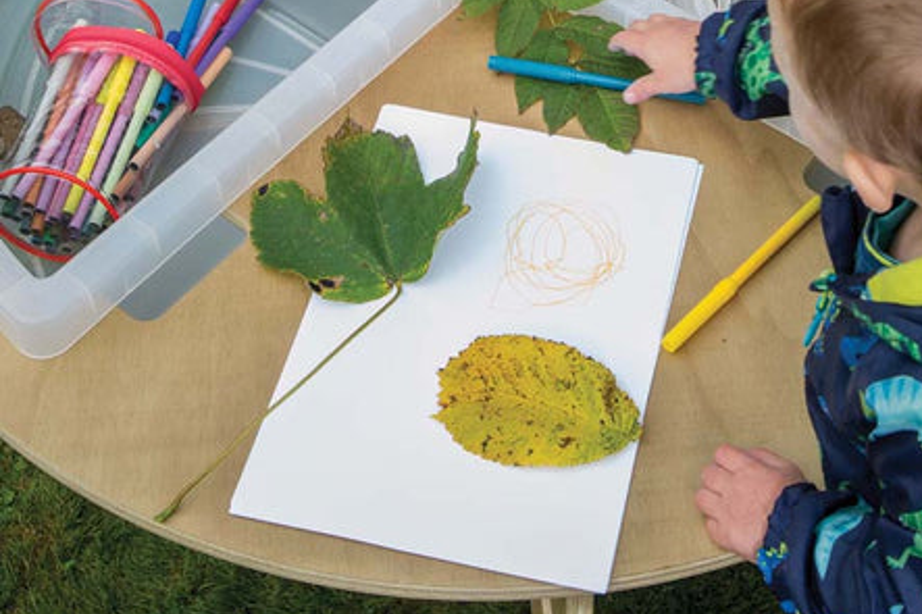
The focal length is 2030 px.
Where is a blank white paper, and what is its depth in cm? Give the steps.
Pixel: (465, 298)
Edges: (356, 540), (694, 111)
Size in pixels = √((694 - 356)² + (540 - 111)²) = 546 px
True size ≈ 32.3 cm
Depth = focal length · true size / size in pixels = 2030 · 32.3 / 546 = 120.1 cm
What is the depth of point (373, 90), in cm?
132.3
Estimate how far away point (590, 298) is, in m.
1.231
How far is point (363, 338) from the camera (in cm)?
121.1
